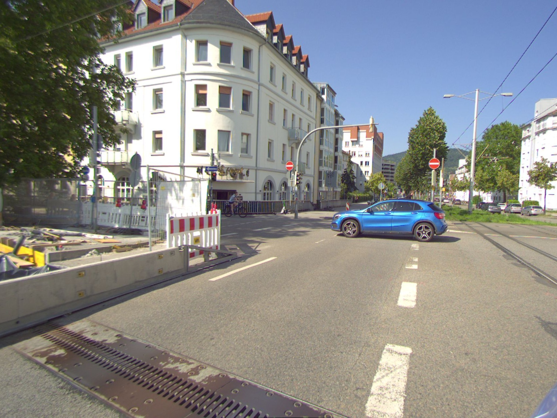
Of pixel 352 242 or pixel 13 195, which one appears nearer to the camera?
pixel 352 242

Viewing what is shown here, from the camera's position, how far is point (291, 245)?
34.6ft

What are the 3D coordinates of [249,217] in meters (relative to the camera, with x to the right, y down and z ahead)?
(-1.83, 0.55, 22.48)

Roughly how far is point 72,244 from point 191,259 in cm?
320

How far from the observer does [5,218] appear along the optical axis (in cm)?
1512

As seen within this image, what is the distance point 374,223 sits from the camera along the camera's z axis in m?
12.9

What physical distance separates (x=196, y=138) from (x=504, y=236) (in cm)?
2343

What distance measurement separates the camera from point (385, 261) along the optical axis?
812 cm

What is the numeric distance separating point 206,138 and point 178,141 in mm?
2328

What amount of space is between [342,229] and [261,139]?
18.6 metres

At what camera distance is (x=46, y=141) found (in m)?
14.6

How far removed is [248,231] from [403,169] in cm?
5433

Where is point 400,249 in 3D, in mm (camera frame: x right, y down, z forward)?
(3520, 1132, 9794)

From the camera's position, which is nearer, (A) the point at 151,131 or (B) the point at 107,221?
(B) the point at 107,221

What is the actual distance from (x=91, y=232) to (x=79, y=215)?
315 cm

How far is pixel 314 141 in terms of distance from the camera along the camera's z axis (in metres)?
44.7

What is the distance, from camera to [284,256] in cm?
858

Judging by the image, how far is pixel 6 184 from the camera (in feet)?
49.0

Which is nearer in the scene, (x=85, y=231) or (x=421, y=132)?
(x=85, y=231)

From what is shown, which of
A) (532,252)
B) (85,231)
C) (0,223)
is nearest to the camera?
(532,252)

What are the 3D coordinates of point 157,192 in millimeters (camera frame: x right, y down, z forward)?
(-4384, -593, 12826)

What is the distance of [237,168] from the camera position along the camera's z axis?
2744 cm

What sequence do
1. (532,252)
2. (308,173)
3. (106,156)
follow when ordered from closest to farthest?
(532,252)
(106,156)
(308,173)
